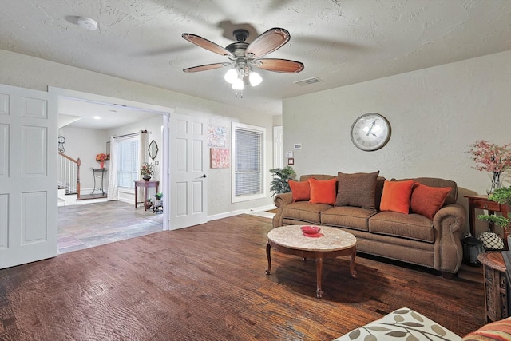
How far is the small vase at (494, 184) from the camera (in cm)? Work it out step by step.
Opposite edges: (494, 171), (490, 194)
Real size ≈ 27.9 cm
Size in the image = sqrt((494 - 490)^2 + (194 - 171)^2) = 23 px
Focal length ≈ 240 px
Depth = focal length * real size / size in the image = 240 * 27.9 / 23 = 291.1 cm
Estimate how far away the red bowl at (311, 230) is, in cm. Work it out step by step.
Opposite edges: (300, 228), (320, 229)
Real size ≈ 21.0 cm
Size in the image = sqrt((320 - 300)^2 + (229 - 228)^2) = 20 px
Depth = focal length * real size / size in the image = 240 * 21.0 / 20 = 252.0 cm
